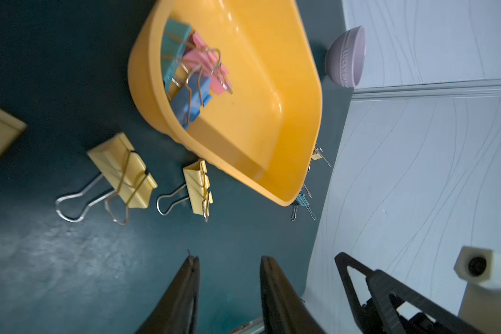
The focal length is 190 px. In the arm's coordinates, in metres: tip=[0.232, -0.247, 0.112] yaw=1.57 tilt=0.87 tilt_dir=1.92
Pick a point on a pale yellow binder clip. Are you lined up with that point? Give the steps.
Pale yellow binder clip: pixel (121, 166)
Spot straight below the gripper: (142, 206)
Error right in the image ≈ -0.018 m
Error up in the image ≈ 0.039 m
Image right, in the arm's axes = (cos(yaw), sin(yaw)) = (cos(1.57), sin(1.57)) = (0.001, 1.000)
Image up, in the arm's axes = (-sin(yaw), cos(yaw)) = (-1.000, 0.001)
Move = error right · image right + error up · image up = -0.018 · (0.001, 1.000) + 0.039 · (-1.000, 0.001) = (-0.039, -0.018) m
Target = tip + move = (0.232, -0.247) + (-0.039, -0.018) = (0.193, -0.265) m
Length of the move = √((-0.039)² + (-0.018)²) = 0.043 m
Lined up (within 0.02 m)? 0.043 ≥ 0.02, so no
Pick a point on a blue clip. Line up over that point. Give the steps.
Blue clip: pixel (181, 100)
Spot straight below the gripper: (142, 206)
Error right in the image ≈ 0.031 m
Error up in the image ≈ 0.084 m
Image right, in the arm's axes = (cos(yaw), sin(yaw)) = (cos(1.57), sin(1.57)) = (0.001, 1.000)
Image up, in the arm's axes = (-sin(yaw), cos(yaw)) = (-1.000, 0.001)
Move = error right · image right + error up · image up = 0.031 · (0.001, 1.000) + 0.084 · (-1.000, 0.001) = (-0.084, 0.031) m
Target = tip + move = (0.232, -0.247) + (-0.084, 0.031) = (0.148, -0.216) m
Length of the move = √((-0.084)² + 0.031²) = 0.090 m
Lined up to begin with (within 0.02 m)? 0.090 ≥ 0.02, so no
